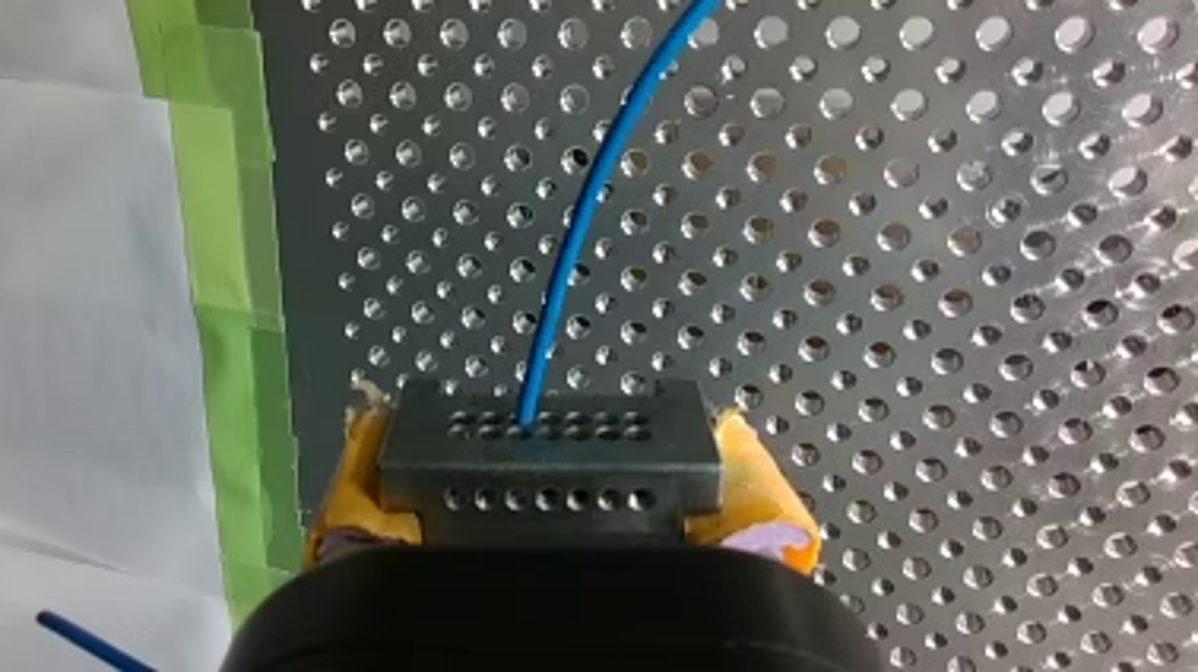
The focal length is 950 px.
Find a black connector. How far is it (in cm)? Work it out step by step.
Position in the image: (546, 442)
Edge pixels: (381, 462), (717, 462)
Size in pixels = 717 − 381 = 336 px
Real size ≈ 4.4 cm
Distance from the camera = focal length × real size / size in pixels = 950 × 4.4 / 336 = 12.4 cm
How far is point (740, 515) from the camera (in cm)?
12.3
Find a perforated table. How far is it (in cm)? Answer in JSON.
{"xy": [933, 258], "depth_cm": 29.4}
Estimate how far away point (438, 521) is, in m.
0.127
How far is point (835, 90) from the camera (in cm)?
28.4
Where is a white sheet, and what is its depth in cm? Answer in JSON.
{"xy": [1, 305], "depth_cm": 43.2}
